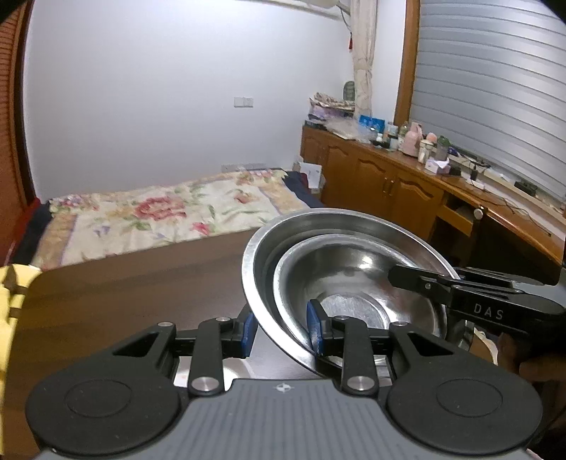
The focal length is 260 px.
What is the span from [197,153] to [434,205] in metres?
1.83

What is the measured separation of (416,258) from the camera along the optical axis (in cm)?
21.6

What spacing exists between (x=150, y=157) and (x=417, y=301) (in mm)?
2217

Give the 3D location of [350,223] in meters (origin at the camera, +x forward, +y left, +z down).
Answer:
(0.227, -0.056, -0.021)

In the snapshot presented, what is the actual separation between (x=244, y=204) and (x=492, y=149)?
156.9 cm

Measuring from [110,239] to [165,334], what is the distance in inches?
41.40

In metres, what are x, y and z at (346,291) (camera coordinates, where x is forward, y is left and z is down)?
(0.211, -0.050, 0.036)

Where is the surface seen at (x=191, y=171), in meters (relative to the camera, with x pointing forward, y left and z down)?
(2.112, 0.808, -0.648)

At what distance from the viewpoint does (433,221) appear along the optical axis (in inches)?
50.39

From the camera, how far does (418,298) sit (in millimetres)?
193

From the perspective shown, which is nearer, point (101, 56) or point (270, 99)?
point (101, 56)

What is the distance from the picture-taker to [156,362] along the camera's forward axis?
6.9 cm

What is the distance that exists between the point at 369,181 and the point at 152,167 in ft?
5.60

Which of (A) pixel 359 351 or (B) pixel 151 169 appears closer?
(A) pixel 359 351

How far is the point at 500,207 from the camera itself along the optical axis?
3.316ft

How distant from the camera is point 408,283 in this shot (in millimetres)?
188

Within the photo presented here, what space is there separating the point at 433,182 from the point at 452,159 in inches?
17.41

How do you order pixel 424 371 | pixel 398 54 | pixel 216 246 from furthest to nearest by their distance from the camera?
pixel 398 54, pixel 216 246, pixel 424 371

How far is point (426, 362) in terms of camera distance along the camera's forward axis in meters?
0.07

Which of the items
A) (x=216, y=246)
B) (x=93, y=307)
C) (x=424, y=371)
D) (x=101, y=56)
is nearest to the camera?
(x=424, y=371)

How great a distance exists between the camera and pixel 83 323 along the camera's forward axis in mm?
281

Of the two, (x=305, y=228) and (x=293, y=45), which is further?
(x=293, y=45)

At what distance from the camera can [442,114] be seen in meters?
1.48
